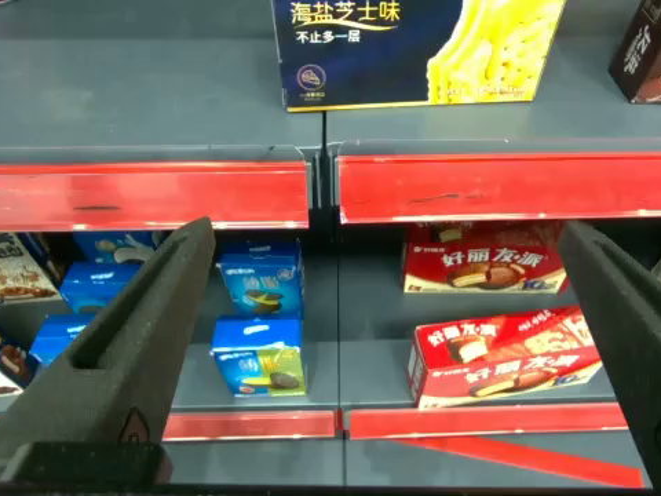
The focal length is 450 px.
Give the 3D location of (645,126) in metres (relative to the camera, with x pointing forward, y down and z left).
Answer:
(0.273, -0.077, -0.198)

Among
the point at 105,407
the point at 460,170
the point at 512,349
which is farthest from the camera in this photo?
the point at 512,349

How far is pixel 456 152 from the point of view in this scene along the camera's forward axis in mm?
275

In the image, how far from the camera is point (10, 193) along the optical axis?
0.920 feet

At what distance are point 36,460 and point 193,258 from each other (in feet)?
0.17

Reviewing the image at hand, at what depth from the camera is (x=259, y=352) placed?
0.53 m

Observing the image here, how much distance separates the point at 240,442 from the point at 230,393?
8.4cm

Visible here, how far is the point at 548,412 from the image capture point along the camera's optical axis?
588 millimetres

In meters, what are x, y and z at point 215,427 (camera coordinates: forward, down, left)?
(0.623, 0.244, 0.155)

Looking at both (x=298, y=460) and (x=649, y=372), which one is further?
(x=298, y=460)

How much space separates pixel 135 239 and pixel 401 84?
49.8 cm

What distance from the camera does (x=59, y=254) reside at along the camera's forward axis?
28.65 inches

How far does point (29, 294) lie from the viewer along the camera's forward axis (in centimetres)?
72.7

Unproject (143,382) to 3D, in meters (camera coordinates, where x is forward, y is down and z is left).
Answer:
(0.083, 0.024, 0.033)

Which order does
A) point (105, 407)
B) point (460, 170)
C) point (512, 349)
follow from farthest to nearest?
point (512, 349) → point (460, 170) → point (105, 407)

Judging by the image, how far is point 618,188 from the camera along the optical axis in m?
0.28

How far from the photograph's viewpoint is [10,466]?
0.203ft

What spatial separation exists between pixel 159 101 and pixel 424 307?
49.0 cm

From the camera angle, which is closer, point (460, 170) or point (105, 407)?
point (105, 407)

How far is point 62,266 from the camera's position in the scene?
2.390 ft

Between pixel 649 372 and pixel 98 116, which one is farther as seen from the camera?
pixel 98 116

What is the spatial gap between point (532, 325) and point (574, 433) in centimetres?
21.6

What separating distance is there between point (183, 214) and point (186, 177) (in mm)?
26
